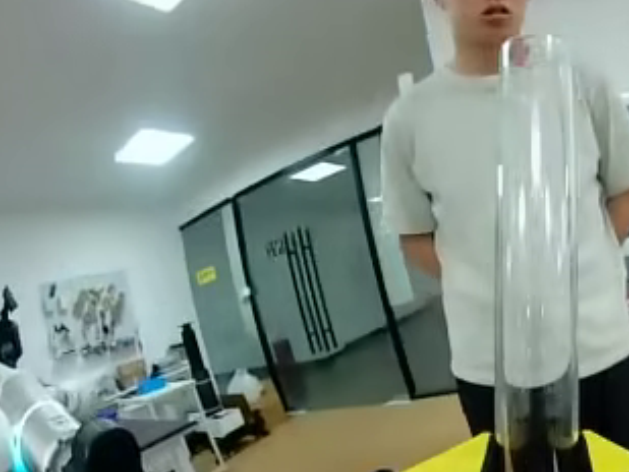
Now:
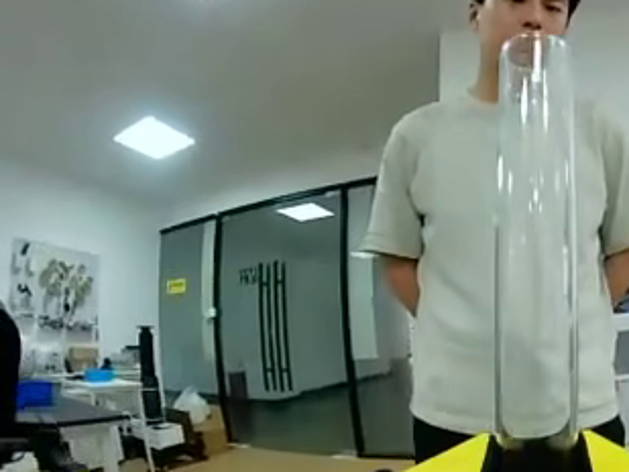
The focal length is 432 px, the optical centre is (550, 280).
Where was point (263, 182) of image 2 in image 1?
[270, 155]
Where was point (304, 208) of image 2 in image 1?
[316, 168]
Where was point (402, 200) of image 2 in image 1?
[406, 182]
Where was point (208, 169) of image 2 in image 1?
[213, 158]
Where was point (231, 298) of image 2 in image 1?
[262, 273]
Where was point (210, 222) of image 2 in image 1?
[226, 207]
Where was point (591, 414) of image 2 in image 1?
[607, 354]
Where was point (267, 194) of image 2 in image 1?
[277, 166]
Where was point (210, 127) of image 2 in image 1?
[204, 120]
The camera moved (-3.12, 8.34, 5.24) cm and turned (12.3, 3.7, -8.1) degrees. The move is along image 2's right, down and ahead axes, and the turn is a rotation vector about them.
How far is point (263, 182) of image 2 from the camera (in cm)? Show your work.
Same point in image 1: (270, 155)
Lens distortion: too large to triangulate
Depth by eye ~ 330.0 cm
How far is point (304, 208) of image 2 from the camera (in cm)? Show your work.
Same point in image 1: (316, 168)
Lens distortion: too large to triangulate
Depth by eye ~ 331.1 cm
